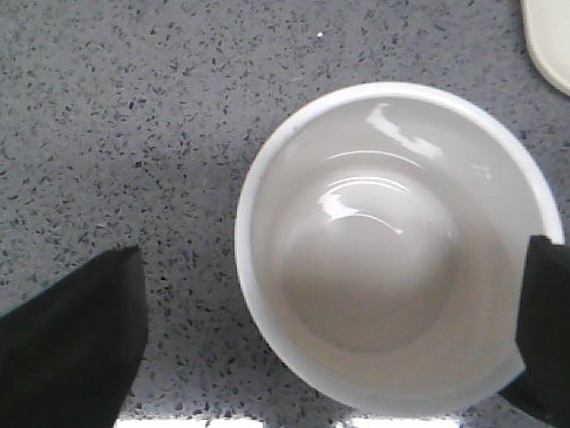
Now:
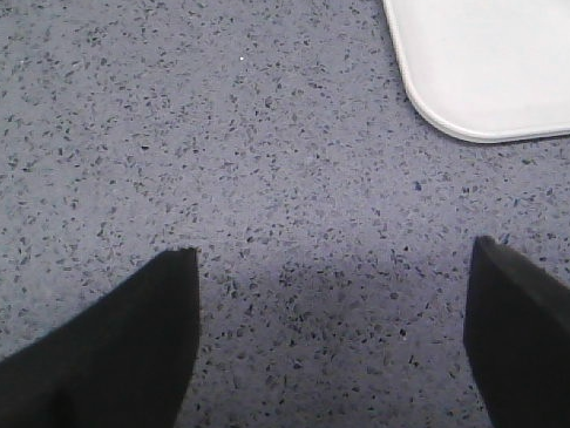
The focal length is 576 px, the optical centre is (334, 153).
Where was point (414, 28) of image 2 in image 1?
out of view
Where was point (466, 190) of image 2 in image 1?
[567, 144]
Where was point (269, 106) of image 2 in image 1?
[395, 42]
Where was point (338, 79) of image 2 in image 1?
[461, 23]
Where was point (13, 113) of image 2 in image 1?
[172, 20]
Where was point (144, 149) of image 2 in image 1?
[284, 69]
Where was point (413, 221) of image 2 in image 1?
hidden
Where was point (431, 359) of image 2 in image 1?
hidden
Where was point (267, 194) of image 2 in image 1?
hidden
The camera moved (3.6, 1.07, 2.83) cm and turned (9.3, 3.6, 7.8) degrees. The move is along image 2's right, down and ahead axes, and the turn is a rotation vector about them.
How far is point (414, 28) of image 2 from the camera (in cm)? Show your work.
Match in image 1: out of view, so can't triangulate
Depth by eye: about 27.8 cm
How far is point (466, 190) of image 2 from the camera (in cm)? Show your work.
Match in image 1: (567, 144)
Lens distortion: small
Without the rotation = (567, 144) rotated by (-9.3, -3.6, -7.8) degrees = (530, 208)
Parallax in x = 530 - 466 = 64 px
Pixels from centre = 530 - 334 = 196 px
Depth = (focal length * move right - pixels from centre * move ahead) / parallax = (576 * 3.6 - 196 * 2.83) / 64 = (2073.6 - 554.68) / 64 = 1518.92 / 64 = 23.7 cm
